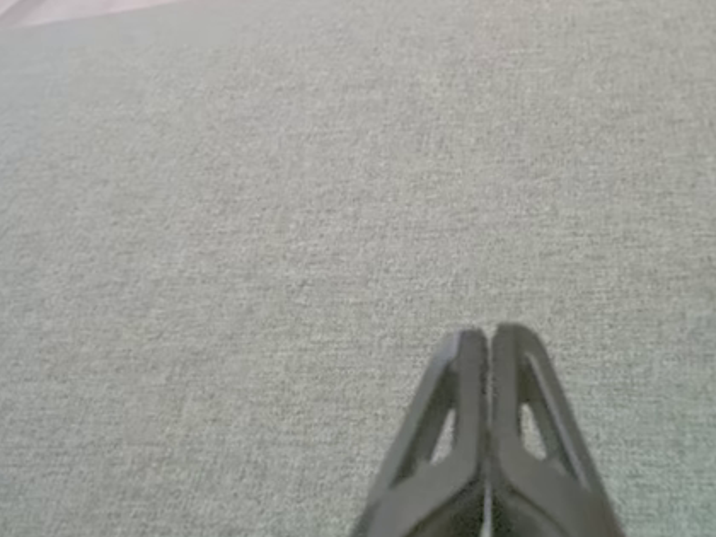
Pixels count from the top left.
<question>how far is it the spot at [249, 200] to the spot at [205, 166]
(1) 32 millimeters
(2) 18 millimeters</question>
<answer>1</answer>
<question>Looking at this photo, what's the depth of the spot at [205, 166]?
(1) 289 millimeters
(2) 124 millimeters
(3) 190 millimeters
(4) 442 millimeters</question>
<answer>1</answer>
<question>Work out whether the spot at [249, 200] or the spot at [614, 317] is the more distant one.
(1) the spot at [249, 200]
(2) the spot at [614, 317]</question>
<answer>1</answer>
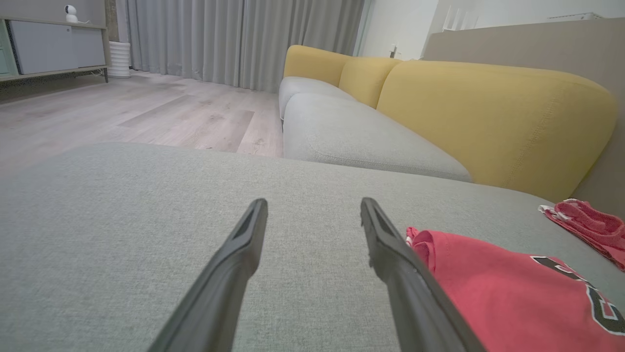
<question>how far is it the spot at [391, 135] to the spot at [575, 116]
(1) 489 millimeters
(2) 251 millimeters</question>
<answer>1</answer>
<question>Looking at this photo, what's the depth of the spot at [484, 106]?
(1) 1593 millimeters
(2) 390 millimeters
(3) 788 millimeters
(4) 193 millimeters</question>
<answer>3</answer>
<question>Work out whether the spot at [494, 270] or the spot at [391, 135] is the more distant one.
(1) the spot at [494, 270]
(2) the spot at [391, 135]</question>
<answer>2</answer>
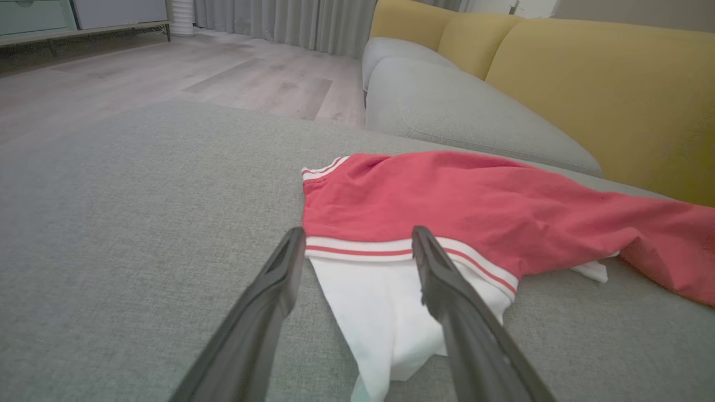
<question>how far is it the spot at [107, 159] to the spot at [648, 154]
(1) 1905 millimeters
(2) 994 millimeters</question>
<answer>2</answer>
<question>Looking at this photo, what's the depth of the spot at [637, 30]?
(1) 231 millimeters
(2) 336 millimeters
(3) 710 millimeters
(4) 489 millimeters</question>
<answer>3</answer>
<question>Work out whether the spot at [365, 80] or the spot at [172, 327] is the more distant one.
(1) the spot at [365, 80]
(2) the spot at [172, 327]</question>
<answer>1</answer>
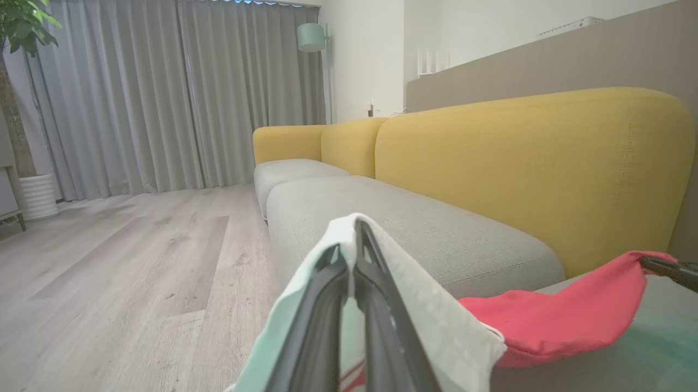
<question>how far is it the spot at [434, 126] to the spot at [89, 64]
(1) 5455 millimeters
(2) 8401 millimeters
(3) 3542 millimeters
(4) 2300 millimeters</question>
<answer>3</answer>
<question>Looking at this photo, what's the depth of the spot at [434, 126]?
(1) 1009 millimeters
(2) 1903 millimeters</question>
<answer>1</answer>
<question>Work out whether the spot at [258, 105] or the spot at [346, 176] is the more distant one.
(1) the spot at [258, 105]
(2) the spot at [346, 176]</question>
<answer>1</answer>
